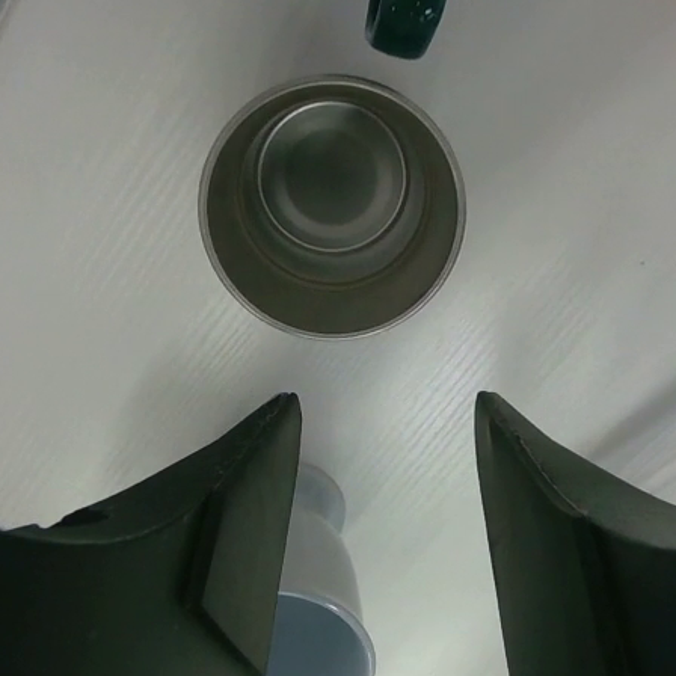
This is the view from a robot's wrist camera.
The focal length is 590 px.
### If the mug at pixel 406,3 stays put, does the white cup at pixel 322,649 need a nudge closer to the camera or farther from the camera to meet it?
closer

### Take the white cup at pixel 322,649 as the reference point: in the frame, is the mug at pixel 406,3 up or down from it?
up

### In the frame, are the gripper jaws left or right of the white cup at pixel 322,649?
right

